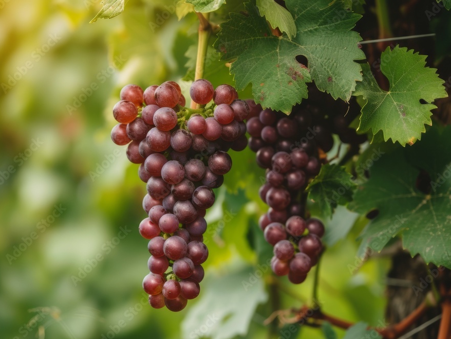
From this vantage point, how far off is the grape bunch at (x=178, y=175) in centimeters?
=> 51.0 centimetres
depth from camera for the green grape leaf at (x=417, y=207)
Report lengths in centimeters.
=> 59.6 centimetres
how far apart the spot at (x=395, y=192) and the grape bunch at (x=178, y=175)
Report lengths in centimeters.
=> 20.9 centimetres
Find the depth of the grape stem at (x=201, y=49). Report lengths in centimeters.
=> 55.1 centimetres
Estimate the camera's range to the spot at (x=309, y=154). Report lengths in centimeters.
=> 59.1 centimetres
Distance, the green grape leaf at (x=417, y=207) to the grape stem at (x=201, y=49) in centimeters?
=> 23.1 centimetres
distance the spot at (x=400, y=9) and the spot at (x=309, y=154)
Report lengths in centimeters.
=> 17.1 centimetres
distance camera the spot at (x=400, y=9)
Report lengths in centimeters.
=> 64.0 centimetres
